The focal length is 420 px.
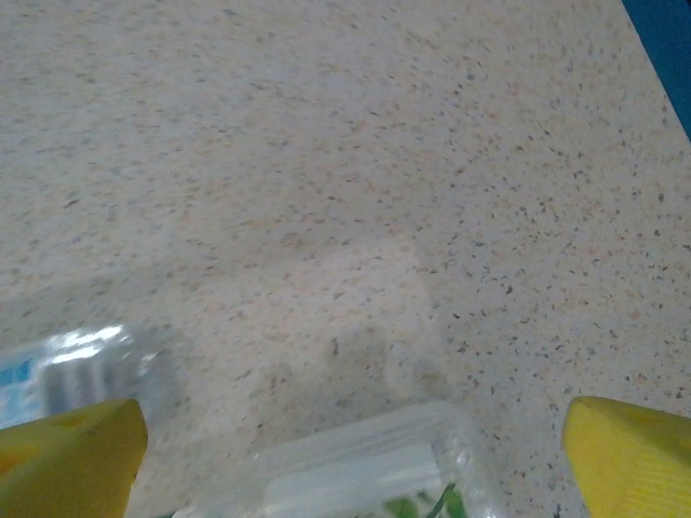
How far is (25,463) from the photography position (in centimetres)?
6.4

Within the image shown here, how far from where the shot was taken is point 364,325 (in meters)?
0.20

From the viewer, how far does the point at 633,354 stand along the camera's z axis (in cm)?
19.3

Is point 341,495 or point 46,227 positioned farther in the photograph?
point 46,227

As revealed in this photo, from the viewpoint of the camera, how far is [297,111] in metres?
0.22

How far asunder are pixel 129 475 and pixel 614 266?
0.697 ft

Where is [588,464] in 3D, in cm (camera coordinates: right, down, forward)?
(4.9, 4.1, 8.5)

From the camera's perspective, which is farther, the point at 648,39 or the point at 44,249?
the point at 648,39

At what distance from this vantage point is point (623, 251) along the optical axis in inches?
7.97

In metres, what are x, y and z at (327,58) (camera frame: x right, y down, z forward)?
(-0.010, -0.110, 0.227)

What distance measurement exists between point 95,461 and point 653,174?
0.833 ft

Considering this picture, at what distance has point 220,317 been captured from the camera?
20.0cm

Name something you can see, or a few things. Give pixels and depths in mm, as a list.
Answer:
- green-labelled bottle (367, 469): 143 mm

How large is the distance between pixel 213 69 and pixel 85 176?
3.43 inches

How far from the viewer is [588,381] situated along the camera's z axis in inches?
7.50

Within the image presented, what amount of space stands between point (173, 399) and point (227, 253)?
0.07 metres

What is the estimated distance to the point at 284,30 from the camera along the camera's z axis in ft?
0.76

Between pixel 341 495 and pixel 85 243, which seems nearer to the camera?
pixel 341 495
